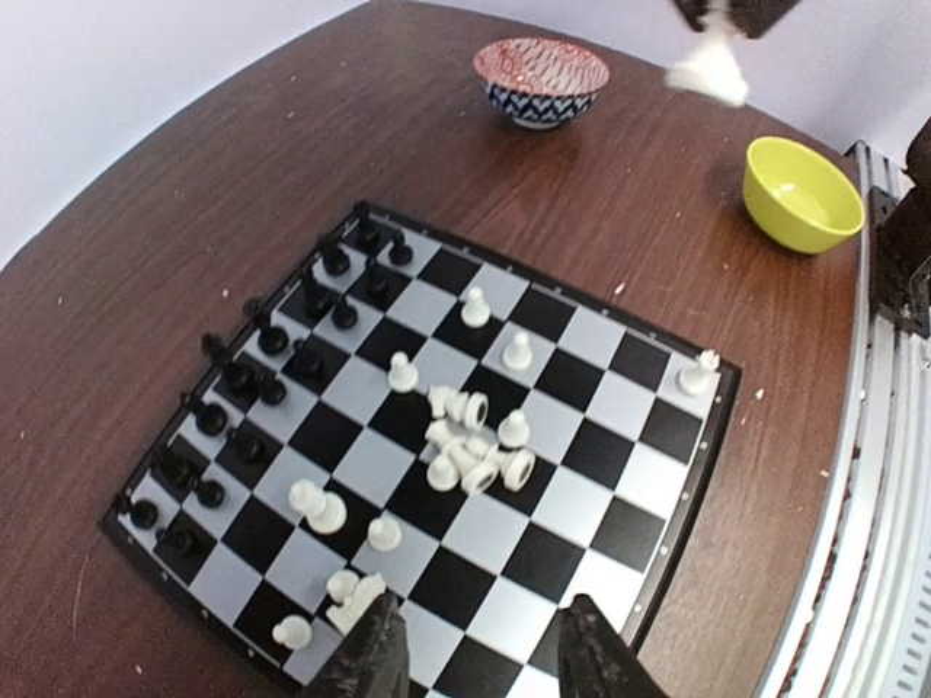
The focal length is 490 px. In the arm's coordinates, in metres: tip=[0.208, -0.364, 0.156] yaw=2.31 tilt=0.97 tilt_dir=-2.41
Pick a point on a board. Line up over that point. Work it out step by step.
Board: at (483, 570)
Going straight down, the gripper lands at: (479, 625)
Offset right in the picture ≈ 0.002 m
Offset up in the picture ≈ 0.027 m
Picture right, in the arm's axes = (cos(yaw), sin(yaw)) = (cos(2.31), sin(2.31)) = (-0.674, 0.739)
Picture up, in the arm's axes = (-sin(yaw), cos(yaw)) = (-0.739, -0.674)
Move = offset right * picture right + offset up * picture up = 0.002 * (-0.674, 0.739) + 0.027 * (-0.739, -0.674) = (-0.021, -0.017) m
Goal = tip + move = (0.208, -0.364) + (-0.021, -0.017) = (0.187, -0.381) m
Distance to move = sqrt((-0.021)^2 + (-0.017)^2) = 0.027 m
Already lined up (within 0.02 m)? 0.027 >= 0.02, so no
